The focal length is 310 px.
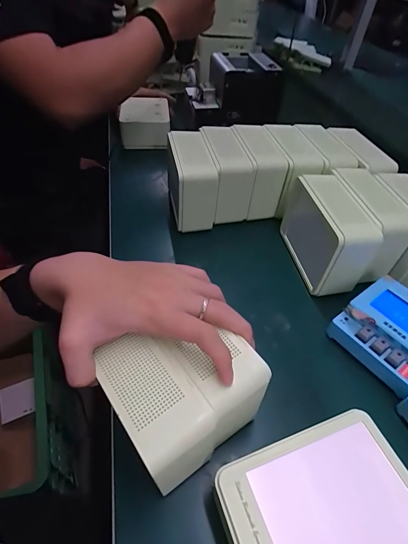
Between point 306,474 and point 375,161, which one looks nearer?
point 306,474

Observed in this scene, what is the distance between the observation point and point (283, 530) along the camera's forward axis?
242 millimetres

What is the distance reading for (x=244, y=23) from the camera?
0.810 meters

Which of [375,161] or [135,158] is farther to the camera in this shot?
[135,158]

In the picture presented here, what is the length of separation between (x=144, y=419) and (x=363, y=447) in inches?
7.08

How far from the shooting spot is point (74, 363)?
213mm

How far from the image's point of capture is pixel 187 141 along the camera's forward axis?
1.703ft

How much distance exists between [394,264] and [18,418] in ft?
2.941

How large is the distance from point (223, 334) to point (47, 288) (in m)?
0.144

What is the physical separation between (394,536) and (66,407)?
79.1 cm

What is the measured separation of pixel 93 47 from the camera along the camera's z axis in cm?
48.1

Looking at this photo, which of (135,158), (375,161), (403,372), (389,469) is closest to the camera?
(389,469)

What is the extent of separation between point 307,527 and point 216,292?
193 mm

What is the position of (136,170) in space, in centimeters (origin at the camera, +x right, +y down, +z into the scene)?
(-13.7, -20.6, 63.5)

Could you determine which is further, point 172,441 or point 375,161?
point 375,161

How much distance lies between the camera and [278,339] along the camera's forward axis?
37.4 centimetres

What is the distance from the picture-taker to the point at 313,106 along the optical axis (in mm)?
1344

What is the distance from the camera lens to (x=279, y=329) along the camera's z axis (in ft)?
1.258

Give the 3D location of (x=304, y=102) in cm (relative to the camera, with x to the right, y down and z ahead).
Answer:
(41.9, -70.9, 131.3)

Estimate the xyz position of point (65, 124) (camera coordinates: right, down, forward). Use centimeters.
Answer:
(-29.2, -30.9, 66.0)

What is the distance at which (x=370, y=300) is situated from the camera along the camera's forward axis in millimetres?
357

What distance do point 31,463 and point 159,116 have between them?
866mm

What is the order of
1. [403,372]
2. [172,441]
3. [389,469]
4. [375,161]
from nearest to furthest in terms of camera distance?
[172,441] < [389,469] < [403,372] < [375,161]
